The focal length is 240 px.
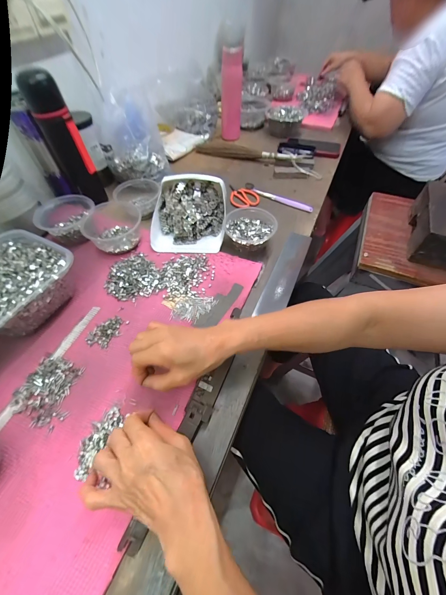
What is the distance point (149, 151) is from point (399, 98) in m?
0.768

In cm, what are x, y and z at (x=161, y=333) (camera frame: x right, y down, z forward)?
(-7.4, 4.4, 29.7)

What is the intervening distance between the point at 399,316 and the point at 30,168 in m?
0.746

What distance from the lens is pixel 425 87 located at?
687mm

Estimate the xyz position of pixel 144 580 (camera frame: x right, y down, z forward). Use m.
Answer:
(-0.078, 0.283, 0.245)

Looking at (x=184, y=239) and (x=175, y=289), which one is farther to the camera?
(x=184, y=239)

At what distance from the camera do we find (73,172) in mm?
533

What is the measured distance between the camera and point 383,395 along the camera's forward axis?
468mm

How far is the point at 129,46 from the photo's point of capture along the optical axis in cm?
79.8

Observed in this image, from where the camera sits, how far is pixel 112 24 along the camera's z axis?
76.0cm

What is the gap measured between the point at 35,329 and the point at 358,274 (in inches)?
24.82

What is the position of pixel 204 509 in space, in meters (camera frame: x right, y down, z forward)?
(-0.016, 0.186, 0.215)

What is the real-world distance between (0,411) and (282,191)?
2.295 ft

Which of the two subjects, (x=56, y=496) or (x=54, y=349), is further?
(x=54, y=349)

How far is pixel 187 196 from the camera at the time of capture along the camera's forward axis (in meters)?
0.514

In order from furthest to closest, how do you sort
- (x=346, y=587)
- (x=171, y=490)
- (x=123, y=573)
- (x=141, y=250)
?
1. (x=141, y=250)
2. (x=346, y=587)
3. (x=123, y=573)
4. (x=171, y=490)

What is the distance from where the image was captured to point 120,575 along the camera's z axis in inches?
9.66

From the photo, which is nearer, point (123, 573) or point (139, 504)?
point (139, 504)

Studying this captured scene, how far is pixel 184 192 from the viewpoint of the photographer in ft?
1.695

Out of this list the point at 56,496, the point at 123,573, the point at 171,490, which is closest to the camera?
the point at 171,490

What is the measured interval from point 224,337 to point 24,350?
315mm

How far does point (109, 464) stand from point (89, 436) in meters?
0.081

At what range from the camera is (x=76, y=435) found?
12.23 inches
